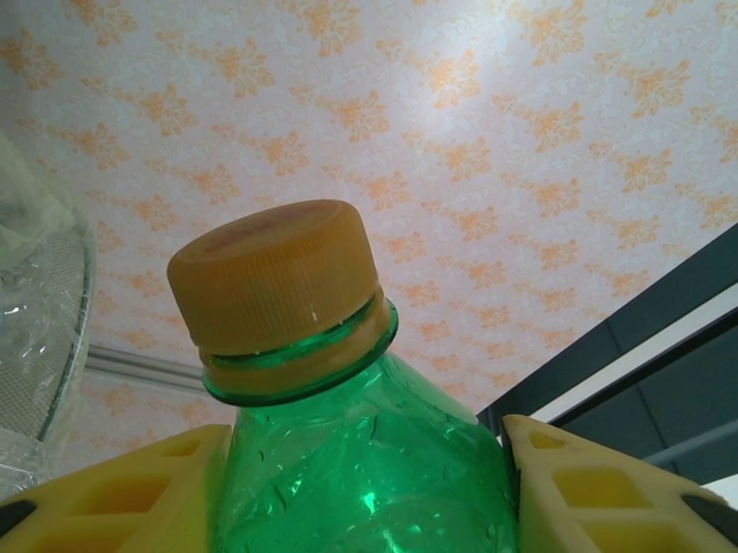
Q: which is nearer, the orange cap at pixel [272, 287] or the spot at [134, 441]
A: orange cap at pixel [272, 287]
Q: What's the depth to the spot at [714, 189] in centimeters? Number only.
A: 51.5
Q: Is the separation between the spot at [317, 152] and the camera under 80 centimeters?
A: yes
